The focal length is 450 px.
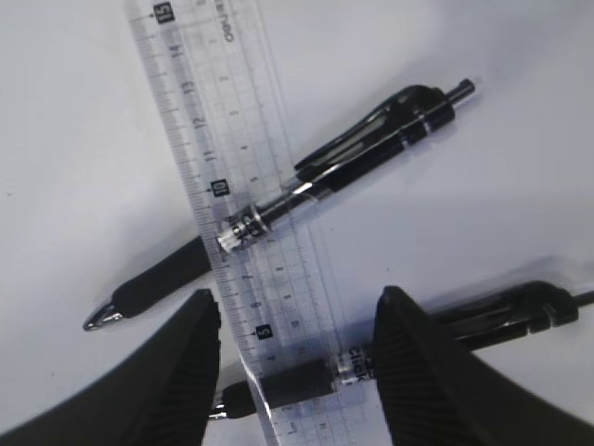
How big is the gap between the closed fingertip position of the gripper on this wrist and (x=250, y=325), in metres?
0.04

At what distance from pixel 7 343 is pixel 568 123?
208mm

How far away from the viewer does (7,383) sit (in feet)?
0.56

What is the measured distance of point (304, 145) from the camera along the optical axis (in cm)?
14.7

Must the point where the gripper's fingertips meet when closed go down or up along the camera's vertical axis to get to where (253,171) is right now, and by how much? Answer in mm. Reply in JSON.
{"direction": "up", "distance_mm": 36}

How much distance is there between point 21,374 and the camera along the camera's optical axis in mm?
171

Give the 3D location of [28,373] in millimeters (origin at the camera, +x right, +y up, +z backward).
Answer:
(-101, -63, -171)

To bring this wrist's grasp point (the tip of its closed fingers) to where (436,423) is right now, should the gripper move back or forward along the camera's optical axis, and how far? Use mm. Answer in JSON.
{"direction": "back", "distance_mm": 46}

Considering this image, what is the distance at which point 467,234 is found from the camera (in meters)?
0.15

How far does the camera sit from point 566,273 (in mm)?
158

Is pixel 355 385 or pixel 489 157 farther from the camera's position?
pixel 355 385

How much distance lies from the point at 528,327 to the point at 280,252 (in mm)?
87

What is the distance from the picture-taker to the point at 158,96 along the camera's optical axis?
0.476ft

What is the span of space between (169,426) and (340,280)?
9.2 centimetres

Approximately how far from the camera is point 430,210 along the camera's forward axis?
0.15 meters

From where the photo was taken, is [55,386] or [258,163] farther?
[55,386]

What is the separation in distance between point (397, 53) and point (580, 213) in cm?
8.1

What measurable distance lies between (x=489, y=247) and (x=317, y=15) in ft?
0.31

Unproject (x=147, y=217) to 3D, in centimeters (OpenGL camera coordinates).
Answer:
(-5.2, -0.4, -15.5)

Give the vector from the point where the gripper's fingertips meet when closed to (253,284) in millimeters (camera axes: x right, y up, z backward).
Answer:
(-14, -2, -34)

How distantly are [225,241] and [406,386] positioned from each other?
0.249ft

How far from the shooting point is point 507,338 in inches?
6.11

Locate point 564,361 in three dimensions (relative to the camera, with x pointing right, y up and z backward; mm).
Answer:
(96, -57, -166)

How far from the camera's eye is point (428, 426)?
8.0 centimetres
